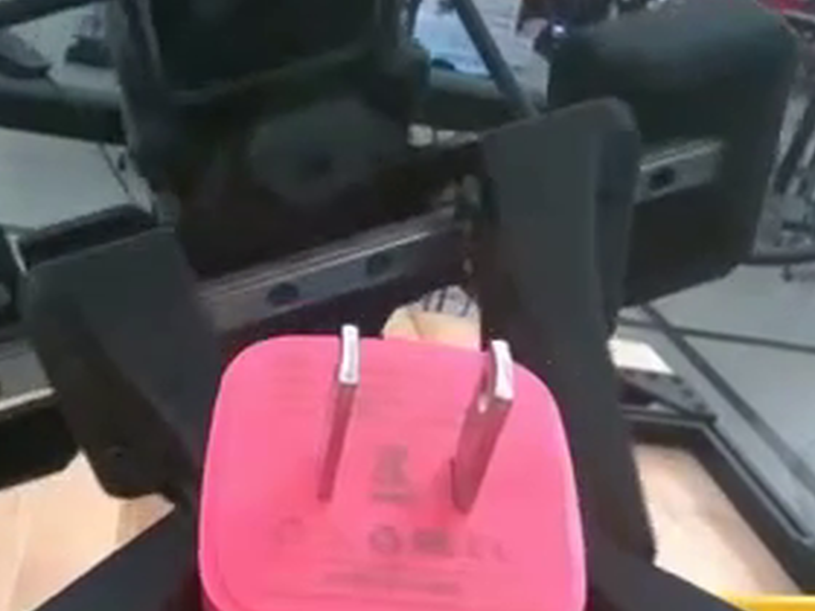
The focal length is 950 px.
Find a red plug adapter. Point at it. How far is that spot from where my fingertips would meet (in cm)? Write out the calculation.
Where the fingertips would meet: pixel (363, 545), depth ≈ 10.9 cm
Red plug adapter: pixel (388, 539), depth ≈ 8.4 cm
Ahead = object depth - fingertip depth = 8.4 - 10.9 = -2.5 cm
Right of the fingertips ≈ 0.0 cm
Down from the fingertips ≈ -0.5 cm
Total distance = √(ahead² + right² + down²) = √((-2.5)² + 0.0² + (-0.5)²) = 2.5 cm
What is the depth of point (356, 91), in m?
0.183
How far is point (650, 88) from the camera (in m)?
0.175
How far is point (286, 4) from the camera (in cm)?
16.8
